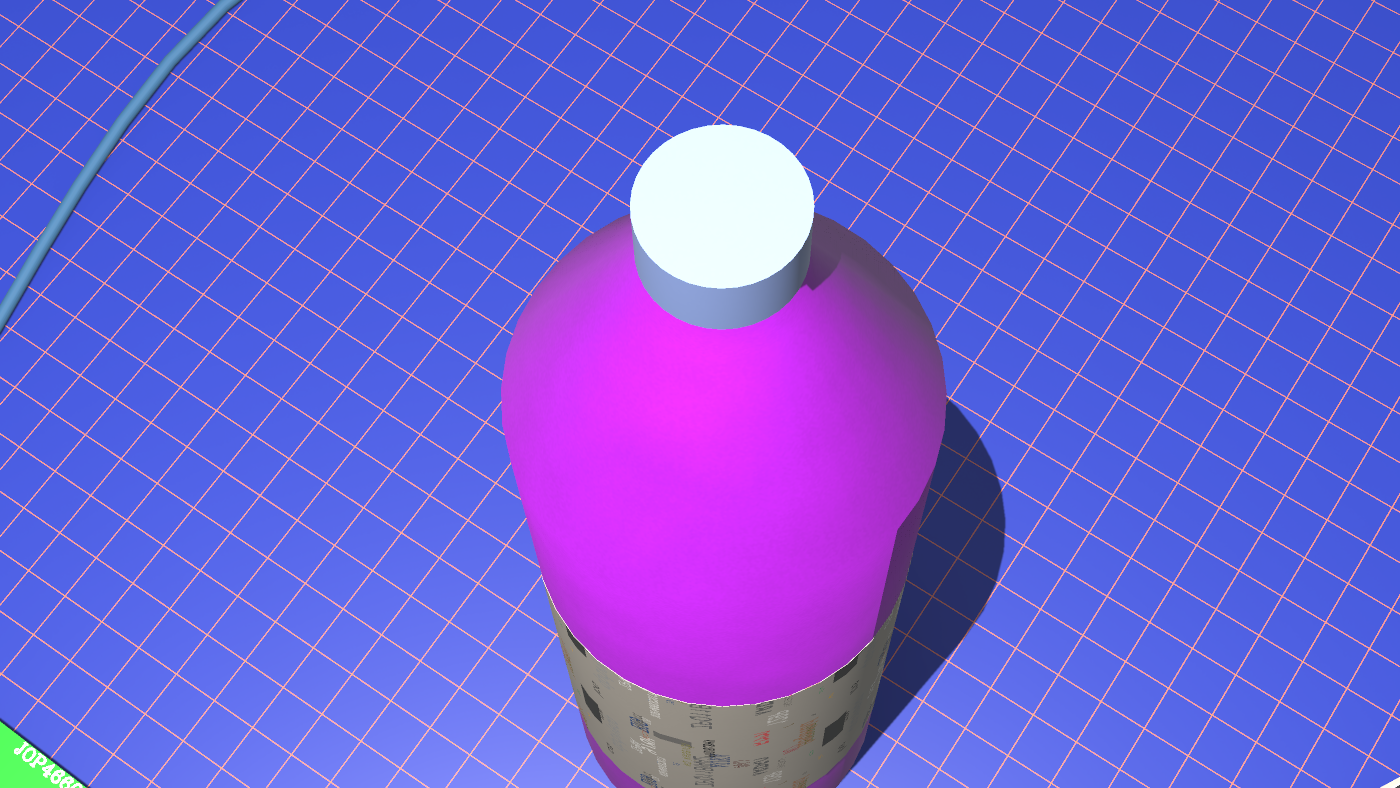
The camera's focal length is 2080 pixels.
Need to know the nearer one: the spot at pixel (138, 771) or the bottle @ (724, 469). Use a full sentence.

Between the spot at pixel (138, 771) and the bottle @ (724, 469), the lens is nearest to the bottle @ (724, 469).

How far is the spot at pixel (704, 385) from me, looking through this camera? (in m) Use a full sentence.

Relative to the camera, the spot at pixel (704, 385) sits at a depth of 0.360 metres.

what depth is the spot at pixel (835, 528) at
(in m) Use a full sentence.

Relative to the camera, the spot at pixel (835, 528) sits at a depth of 0.389 metres.

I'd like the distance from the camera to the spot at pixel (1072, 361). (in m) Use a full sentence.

Relative to the camera, the spot at pixel (1072, 361) sits at a depth of 0.665 metres.

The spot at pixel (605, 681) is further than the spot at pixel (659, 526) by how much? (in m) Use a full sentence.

In this image, the spot at pixel (605, 681) is behind the spot at pixel (659, 526) by roughly 0.101 metres.

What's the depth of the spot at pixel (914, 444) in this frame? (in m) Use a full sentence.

The distance from the camera to the spot at pixel (914, 444) is 0.397 metres.

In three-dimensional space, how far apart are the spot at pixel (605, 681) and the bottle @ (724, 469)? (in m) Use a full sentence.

The spot at pixel (605, 681) and the bottle @ (724, 469) are 0.127 metres apart.

